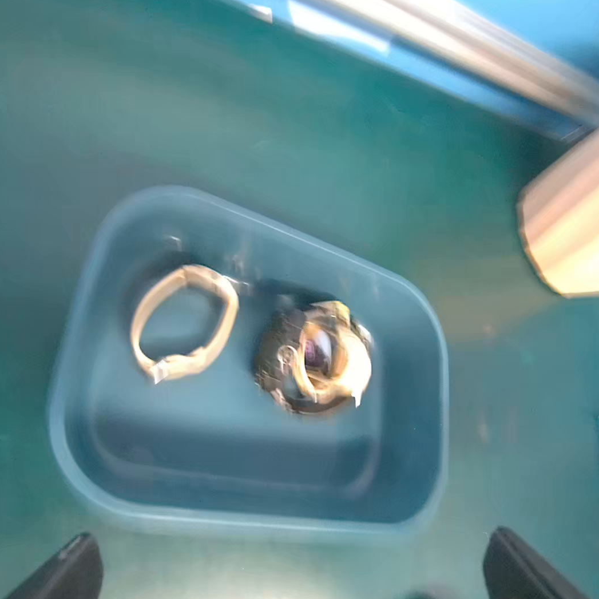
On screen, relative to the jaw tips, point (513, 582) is lower.
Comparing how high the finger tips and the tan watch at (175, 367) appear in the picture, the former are lower.
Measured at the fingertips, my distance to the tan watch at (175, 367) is 16.1 cm.
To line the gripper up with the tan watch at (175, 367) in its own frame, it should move 7.3 cm to the left and 4.7 cm down.
